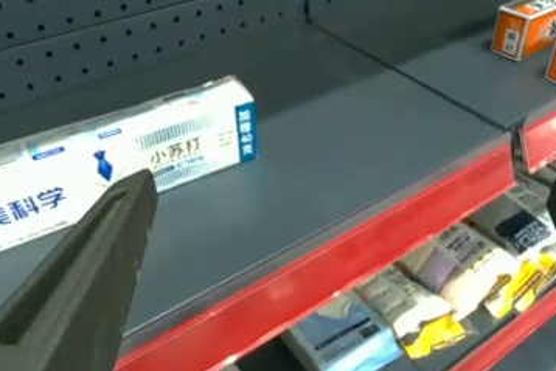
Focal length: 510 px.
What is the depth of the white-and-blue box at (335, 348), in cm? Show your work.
Physical span ≈ 12.8 cm
Endpoints: (306, 369), (379, 319)
Apparent span = sqrt((379 - 306)^2 + (369 - 319)^2) = 88 px
Depth = focal length * physical span / apparent span = 510 * 12.8 / 88 = 74.2 cm
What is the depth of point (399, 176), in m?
0.383
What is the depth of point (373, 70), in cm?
51.6
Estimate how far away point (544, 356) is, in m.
1.184
